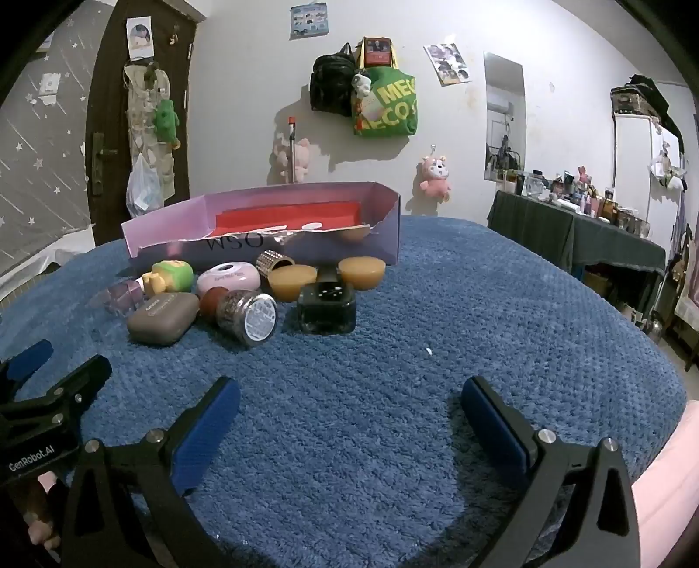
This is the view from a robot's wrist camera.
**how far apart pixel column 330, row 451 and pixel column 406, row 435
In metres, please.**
0.030

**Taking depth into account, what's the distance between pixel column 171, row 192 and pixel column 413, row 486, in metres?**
1.571

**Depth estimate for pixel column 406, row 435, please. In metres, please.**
0.094

